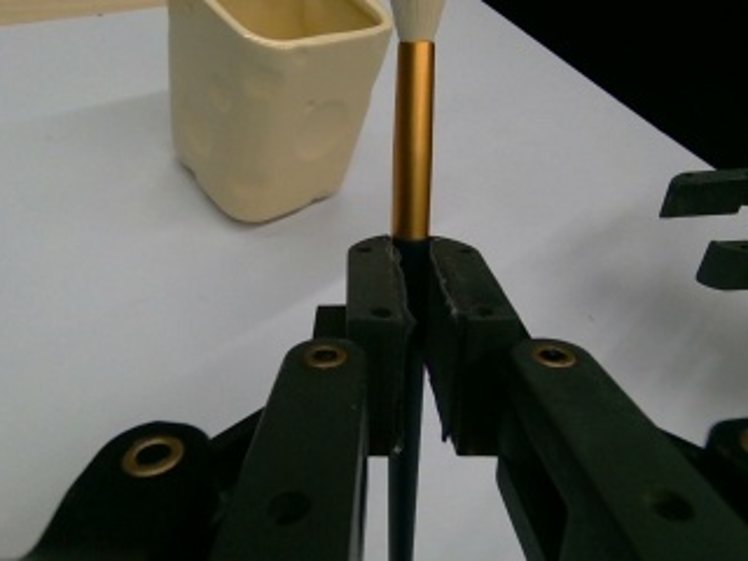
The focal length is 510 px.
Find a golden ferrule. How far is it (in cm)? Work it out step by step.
Position in the image: (414, 52)
Endpoints: (410, 239), (415, 43)
Apparent size = √((415 − 410)² + (239 − 43)²) = 196 px
Actual size ≈ 3.8 cm
Depth = focal length × actual size ÷ apparent size = 510 × 3.8 ÷ 196 = 9.9 cm
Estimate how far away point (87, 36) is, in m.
0.341
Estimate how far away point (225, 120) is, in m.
0.229
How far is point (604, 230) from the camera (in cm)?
37.0
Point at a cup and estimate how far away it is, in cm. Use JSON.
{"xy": [274, 59], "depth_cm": 19.9}
